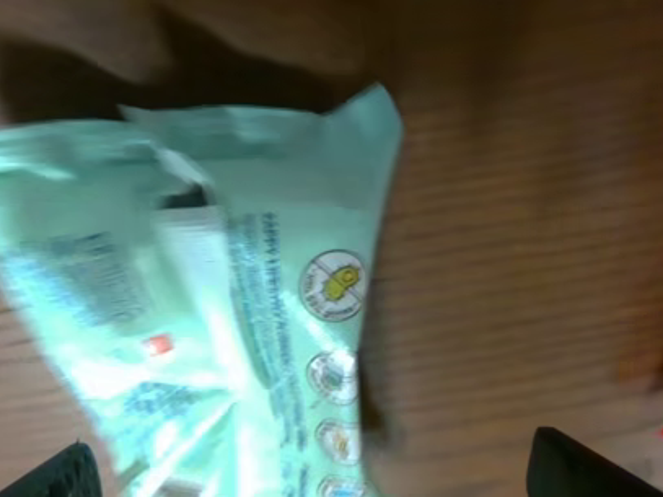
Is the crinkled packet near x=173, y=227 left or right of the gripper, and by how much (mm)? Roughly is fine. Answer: left: 24 mm
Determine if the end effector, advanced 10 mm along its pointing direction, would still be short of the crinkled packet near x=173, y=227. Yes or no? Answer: yes
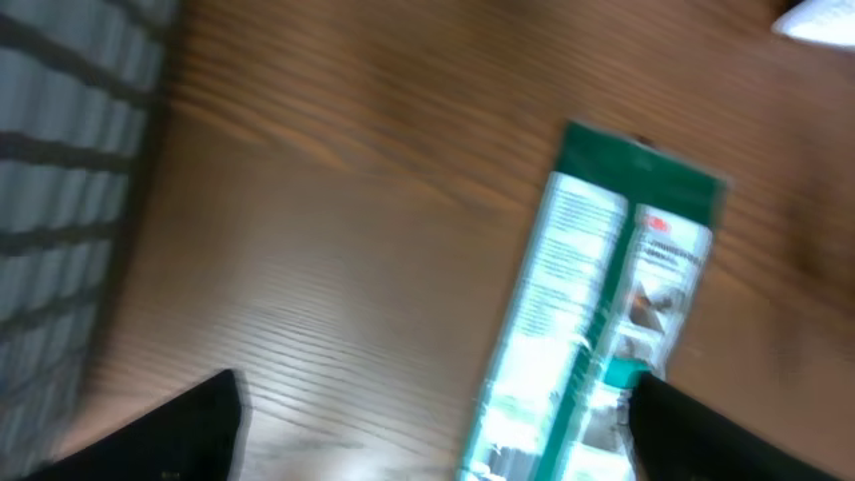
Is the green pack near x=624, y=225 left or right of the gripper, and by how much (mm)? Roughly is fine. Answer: right: 138 mm
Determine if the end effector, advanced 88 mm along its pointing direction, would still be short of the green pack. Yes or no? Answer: yes
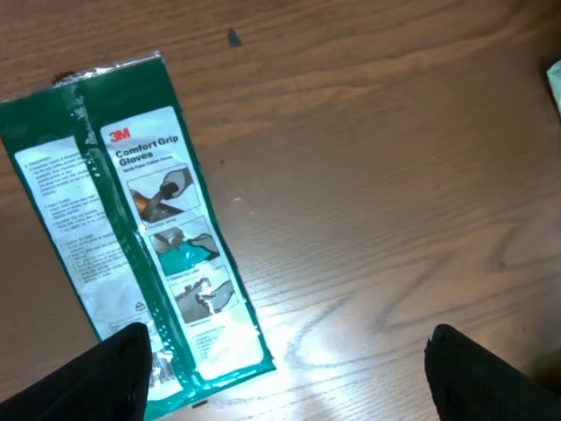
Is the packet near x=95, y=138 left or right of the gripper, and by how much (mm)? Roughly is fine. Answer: left: 153 mm
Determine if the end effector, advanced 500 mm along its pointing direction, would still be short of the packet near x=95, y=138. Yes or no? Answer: no
